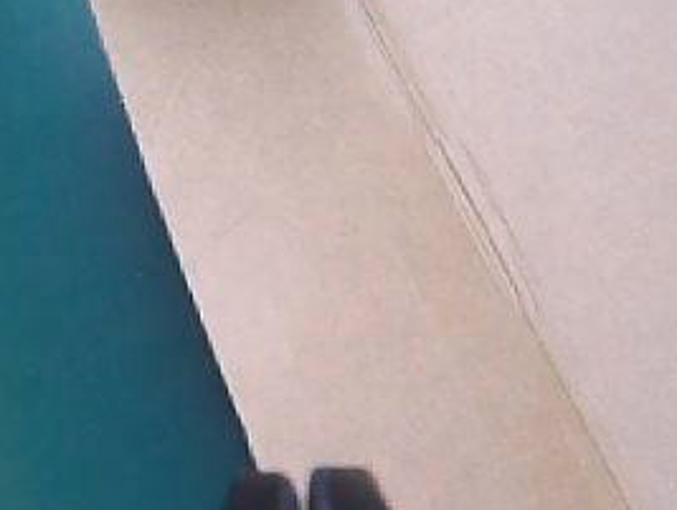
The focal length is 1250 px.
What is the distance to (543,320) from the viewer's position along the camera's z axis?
373mm

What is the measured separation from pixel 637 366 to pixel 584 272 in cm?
3.3

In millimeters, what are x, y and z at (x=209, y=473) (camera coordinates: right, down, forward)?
(-38, 64, 365)

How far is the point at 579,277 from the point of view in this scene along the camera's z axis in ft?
1.24

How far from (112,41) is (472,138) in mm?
118

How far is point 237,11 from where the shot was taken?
1.371 ft

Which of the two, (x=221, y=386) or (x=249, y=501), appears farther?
(x=221, y=386)

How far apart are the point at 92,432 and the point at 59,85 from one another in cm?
13.1

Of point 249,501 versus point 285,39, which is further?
point 285,39

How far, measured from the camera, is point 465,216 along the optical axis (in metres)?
0.39

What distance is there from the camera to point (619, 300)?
372 mm

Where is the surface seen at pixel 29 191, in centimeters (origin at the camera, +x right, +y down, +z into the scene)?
(-10.4, -2.1, 41.8)

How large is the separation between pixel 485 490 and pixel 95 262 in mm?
144

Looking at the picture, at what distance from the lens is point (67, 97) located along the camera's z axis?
434mm

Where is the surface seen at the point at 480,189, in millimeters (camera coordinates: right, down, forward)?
(45, -21, 395)

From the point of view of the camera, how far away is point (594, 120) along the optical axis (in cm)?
40.1

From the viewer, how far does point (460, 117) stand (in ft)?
1.34

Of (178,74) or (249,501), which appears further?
(178,74)

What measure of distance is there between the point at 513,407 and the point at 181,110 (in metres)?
0.13

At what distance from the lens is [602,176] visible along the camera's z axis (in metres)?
0.39

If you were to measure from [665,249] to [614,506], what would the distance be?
0.261 feet
